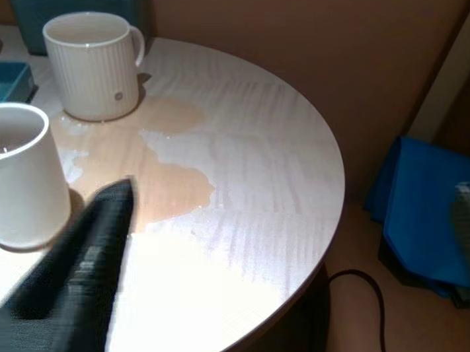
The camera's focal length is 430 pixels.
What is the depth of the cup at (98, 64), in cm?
49.3
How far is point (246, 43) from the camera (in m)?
0.704
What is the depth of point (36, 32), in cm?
57.0
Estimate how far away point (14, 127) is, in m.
0.333
